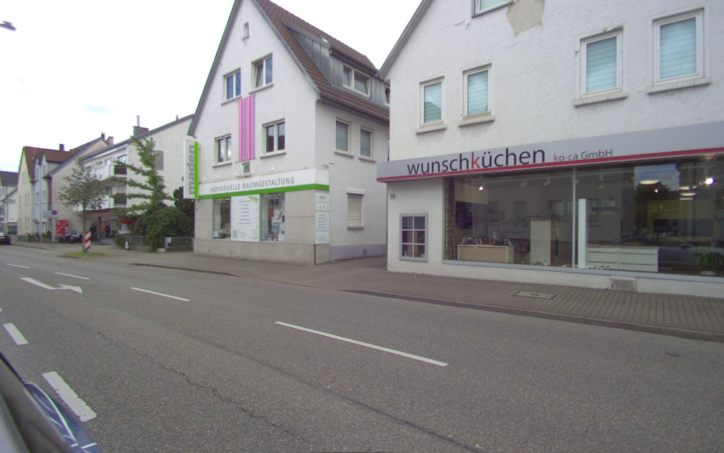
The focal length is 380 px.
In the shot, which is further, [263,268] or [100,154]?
[100,154]

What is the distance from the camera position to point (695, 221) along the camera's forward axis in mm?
14253

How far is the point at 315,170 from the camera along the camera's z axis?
15.0 m

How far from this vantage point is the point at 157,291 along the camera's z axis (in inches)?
374

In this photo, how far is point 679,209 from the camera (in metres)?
14.6

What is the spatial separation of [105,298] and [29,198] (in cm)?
5501

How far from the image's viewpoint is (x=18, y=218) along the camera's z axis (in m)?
61.4

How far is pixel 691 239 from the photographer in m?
14.4

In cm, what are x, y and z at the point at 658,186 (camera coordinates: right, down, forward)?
(1171, -146, 1458)

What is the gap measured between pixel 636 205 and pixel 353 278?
1434 cm

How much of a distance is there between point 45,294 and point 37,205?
164ft

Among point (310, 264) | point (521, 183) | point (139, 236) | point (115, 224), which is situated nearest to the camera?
point (521, 183)

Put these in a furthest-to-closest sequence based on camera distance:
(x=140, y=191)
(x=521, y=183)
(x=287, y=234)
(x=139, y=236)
1. (x=140, y=191)
2. (x=139, y=236)
3. (x=287, y=234)
4. (x=521, y=183)

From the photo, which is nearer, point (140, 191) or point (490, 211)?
point (490, 211)

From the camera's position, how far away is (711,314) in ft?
21.2

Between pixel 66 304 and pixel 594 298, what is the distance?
1084cm

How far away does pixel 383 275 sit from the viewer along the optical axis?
11.9 m

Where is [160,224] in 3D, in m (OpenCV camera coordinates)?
(-12.67, -0.06, 24.27)

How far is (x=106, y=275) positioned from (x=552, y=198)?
16289 millimetres

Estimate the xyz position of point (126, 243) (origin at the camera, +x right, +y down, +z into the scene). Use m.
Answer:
(-16.72, 1.31, 27.34)

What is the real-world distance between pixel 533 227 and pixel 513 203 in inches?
42.8

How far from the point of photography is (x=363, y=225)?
17528 mm

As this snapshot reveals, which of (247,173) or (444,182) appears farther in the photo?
(247,173)
